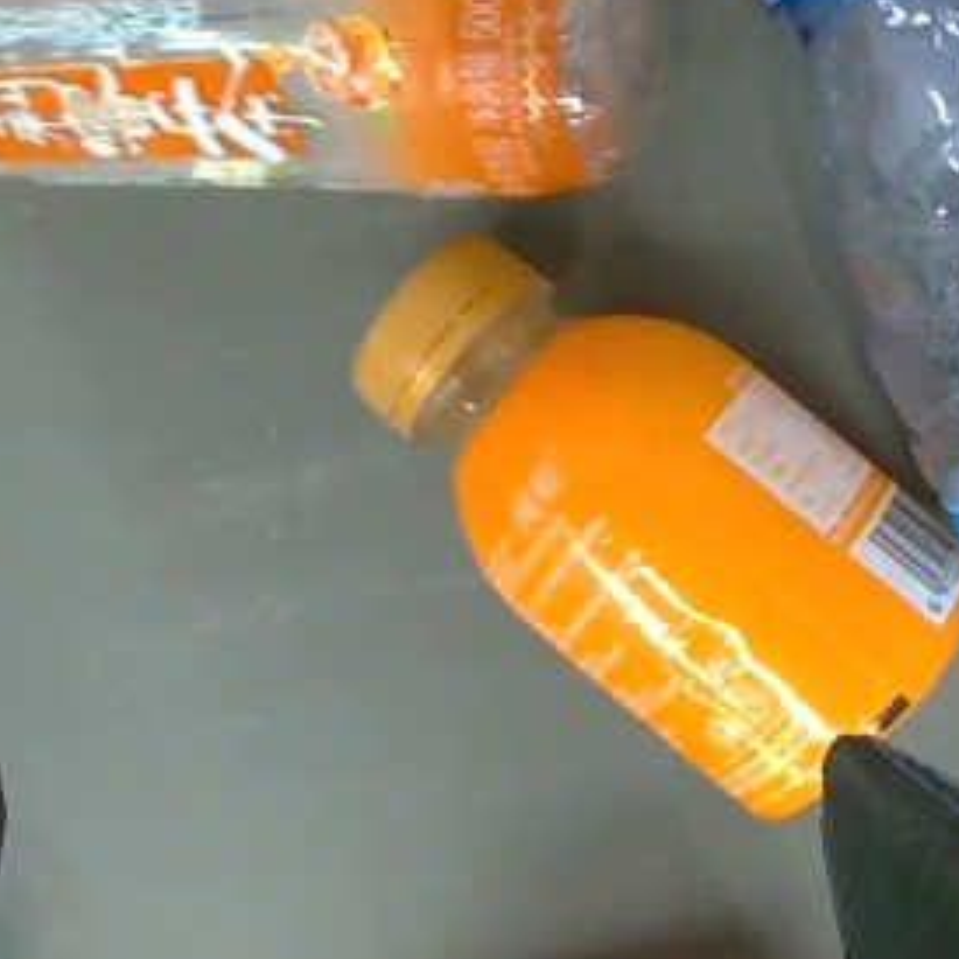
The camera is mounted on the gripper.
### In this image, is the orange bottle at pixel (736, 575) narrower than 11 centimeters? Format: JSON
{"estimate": true}

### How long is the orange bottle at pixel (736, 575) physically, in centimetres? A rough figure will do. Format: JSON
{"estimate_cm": 12}

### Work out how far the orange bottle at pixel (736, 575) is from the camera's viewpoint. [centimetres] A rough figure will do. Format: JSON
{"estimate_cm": 23}

